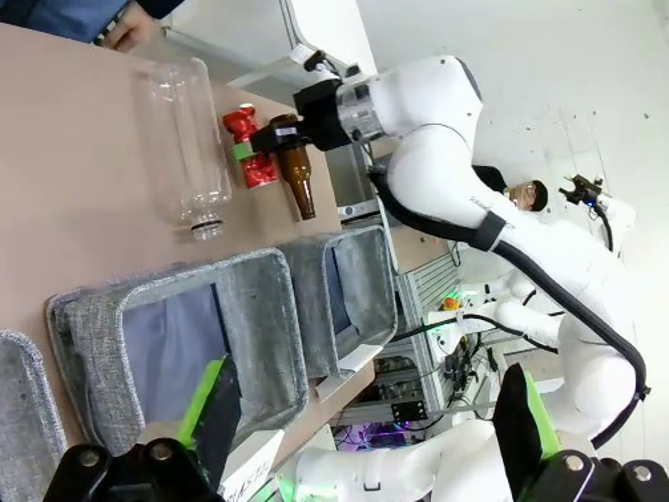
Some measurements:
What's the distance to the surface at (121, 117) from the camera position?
Looks like 54.7 cm.
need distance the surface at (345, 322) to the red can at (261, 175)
Roughly 34.7 cm.
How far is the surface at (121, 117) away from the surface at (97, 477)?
About 55.2 cm.
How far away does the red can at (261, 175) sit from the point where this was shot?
74.8 cm, roughly.
